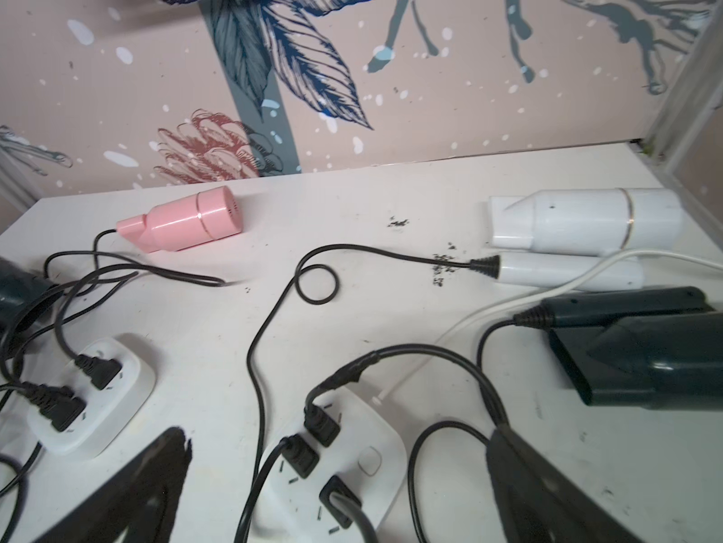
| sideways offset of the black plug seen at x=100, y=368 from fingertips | 23.7 cm to the left |
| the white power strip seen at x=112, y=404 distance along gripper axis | 14.5 cm |
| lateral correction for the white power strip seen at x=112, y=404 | left |
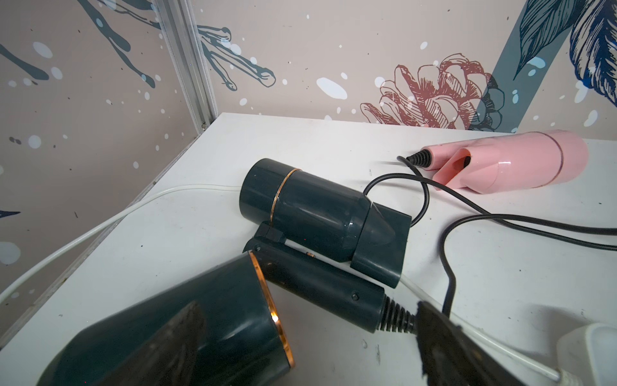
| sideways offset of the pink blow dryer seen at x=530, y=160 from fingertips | 25.4 cm to the right |
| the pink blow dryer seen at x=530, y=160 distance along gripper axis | 17.0 cm |
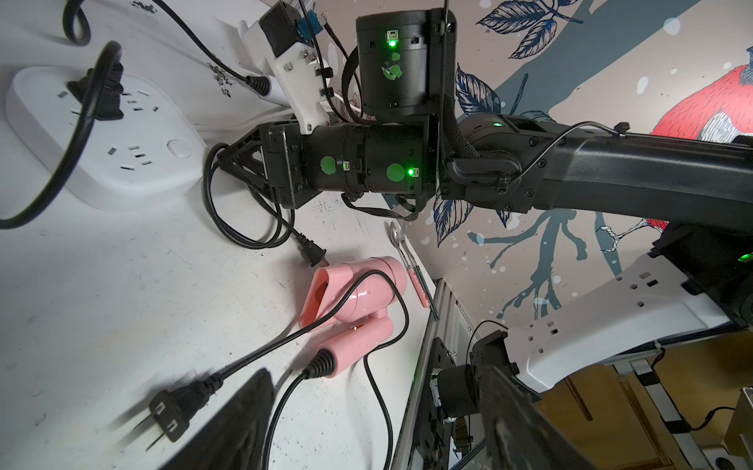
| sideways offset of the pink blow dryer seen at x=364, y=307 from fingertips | 1.1 cm to the left |
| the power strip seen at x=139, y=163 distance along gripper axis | 13.3 cm |
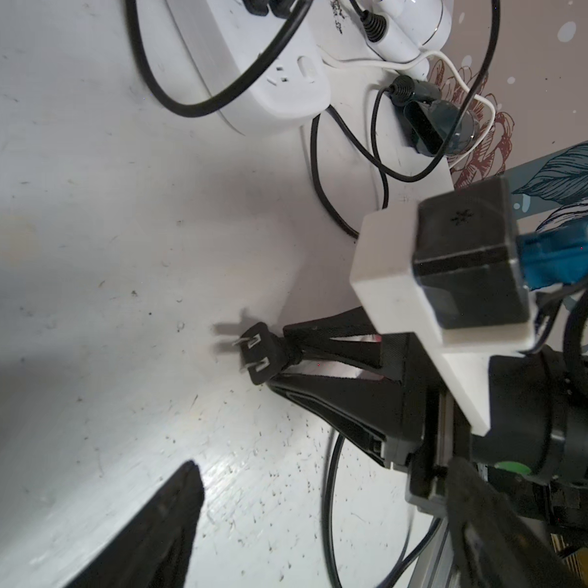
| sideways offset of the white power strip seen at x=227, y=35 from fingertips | 5.0 cm to the left |
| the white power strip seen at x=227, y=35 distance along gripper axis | 15.0 cm |
